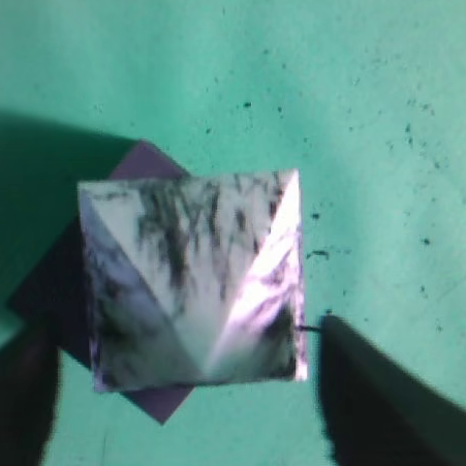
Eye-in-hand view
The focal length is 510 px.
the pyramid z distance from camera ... 12.1 cm.
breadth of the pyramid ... 5.3 cm.
